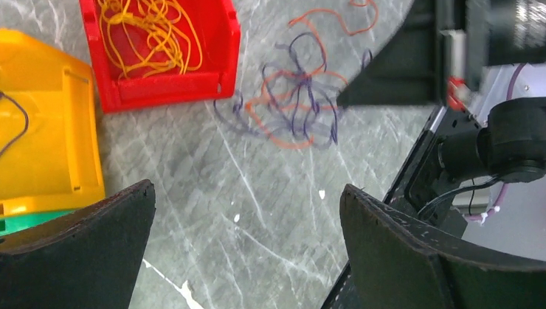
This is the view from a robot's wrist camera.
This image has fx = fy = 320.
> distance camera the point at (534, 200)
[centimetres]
approximately 54.7 centimetres
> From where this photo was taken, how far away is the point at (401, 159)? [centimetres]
approximately 43.6 centimetres
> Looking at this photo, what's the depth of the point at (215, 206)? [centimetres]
approximately 31.5 centimetres
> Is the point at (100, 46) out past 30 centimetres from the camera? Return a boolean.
false
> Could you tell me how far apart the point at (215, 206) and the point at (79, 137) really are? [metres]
approximately 0.136 metres
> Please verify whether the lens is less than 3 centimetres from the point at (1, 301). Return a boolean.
false
